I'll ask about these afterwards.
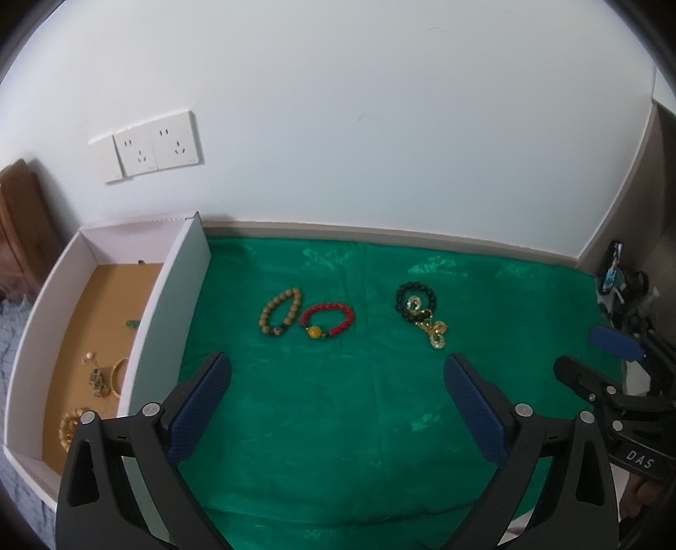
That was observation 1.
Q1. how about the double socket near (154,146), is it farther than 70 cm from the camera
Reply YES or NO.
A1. NO.

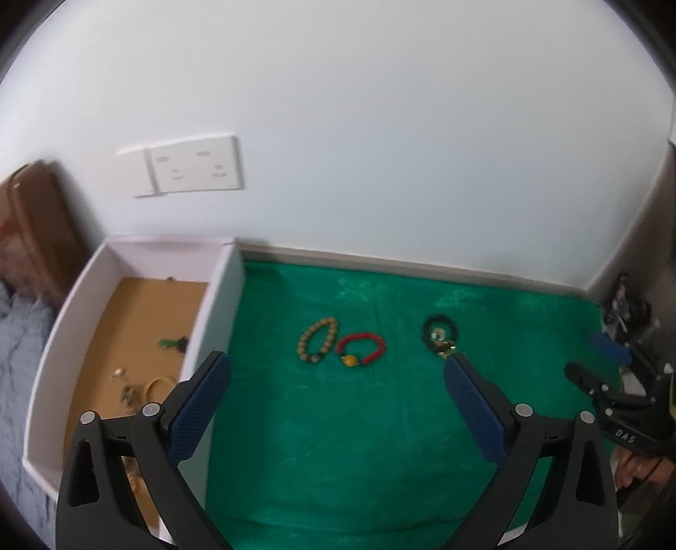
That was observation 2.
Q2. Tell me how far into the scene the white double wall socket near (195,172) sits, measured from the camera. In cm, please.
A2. 34.2 cm.

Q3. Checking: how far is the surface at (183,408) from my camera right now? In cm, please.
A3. 6.6 cm.

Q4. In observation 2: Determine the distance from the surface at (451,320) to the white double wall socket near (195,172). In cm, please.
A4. 49.7 cm.

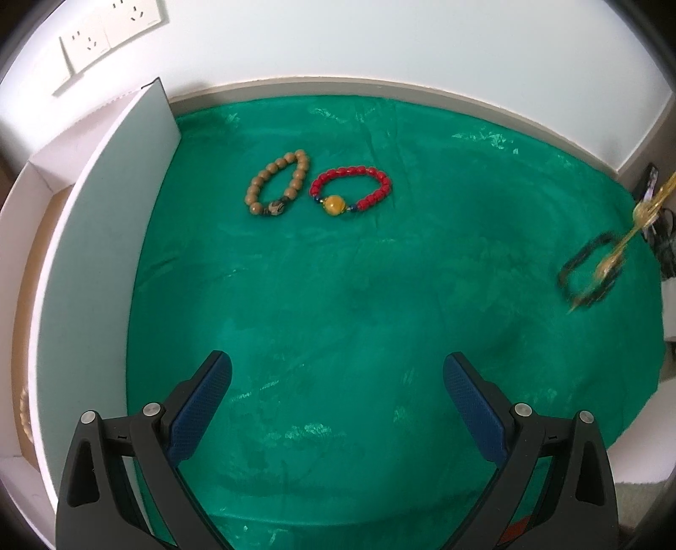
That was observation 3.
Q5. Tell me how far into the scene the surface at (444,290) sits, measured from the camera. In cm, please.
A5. 19.3 cm.

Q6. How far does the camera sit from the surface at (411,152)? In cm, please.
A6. 25.3 cm.

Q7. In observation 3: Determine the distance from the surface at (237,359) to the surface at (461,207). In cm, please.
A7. 23.7 cm.

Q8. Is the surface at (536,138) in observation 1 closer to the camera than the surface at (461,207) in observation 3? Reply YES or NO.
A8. NO.

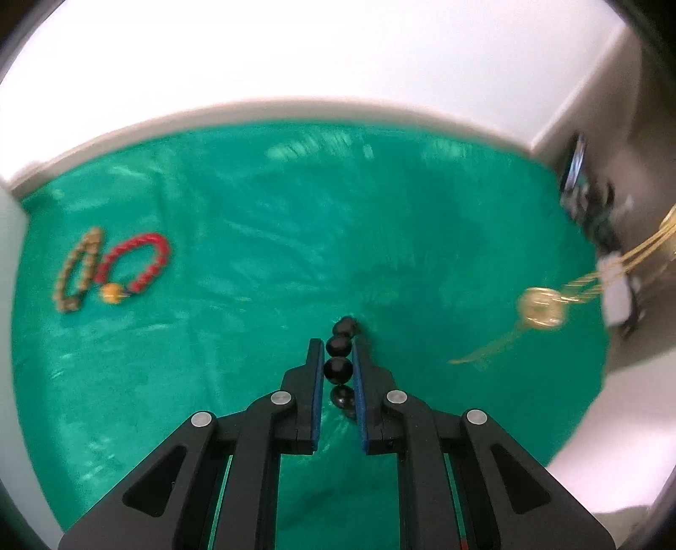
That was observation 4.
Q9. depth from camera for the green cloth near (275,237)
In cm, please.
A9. 20.1 cm.

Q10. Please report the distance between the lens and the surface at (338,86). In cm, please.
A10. 23.5 cm.

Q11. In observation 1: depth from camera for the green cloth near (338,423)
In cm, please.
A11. 27.6 cm.

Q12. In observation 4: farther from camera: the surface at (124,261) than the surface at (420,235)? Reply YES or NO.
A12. NO.

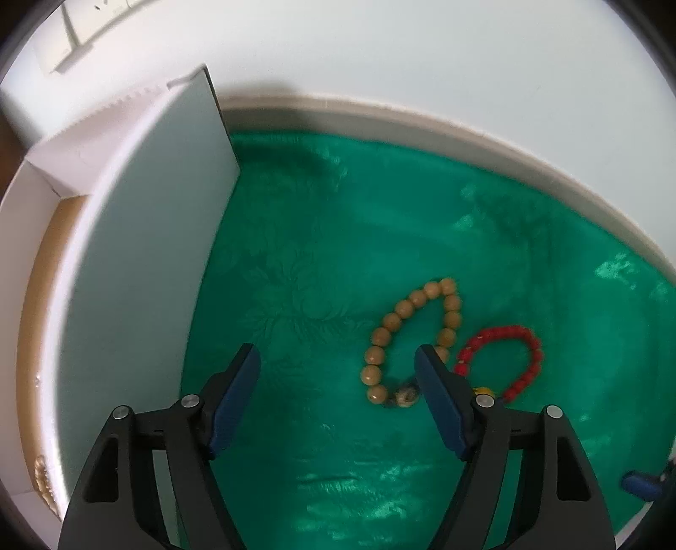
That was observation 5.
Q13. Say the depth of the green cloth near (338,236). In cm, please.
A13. 16.6 cm.

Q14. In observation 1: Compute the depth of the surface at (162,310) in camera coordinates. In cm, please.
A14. 26.6 cm.

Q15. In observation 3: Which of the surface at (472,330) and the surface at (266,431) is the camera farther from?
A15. The surface at (472,330).

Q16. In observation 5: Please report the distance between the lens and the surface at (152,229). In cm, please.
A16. 10.1 cm.

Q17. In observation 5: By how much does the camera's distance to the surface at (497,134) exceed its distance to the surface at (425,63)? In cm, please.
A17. 3.3 cm.

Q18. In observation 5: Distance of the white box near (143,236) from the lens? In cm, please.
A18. 9.6 cm.

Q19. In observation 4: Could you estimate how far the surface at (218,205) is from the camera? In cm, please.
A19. 20.2 cm.

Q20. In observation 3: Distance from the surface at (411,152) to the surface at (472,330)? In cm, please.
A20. 19.3 cm.

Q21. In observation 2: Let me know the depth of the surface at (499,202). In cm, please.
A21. 35.7 cm.

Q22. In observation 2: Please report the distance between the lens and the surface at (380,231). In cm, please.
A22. 42.1 cm.

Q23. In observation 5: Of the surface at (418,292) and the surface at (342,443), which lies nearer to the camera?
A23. The surface at (342,443).

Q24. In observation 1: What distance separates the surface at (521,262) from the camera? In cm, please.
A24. 46.5 cm.

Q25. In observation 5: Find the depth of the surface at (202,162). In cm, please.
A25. 13.1 cm.

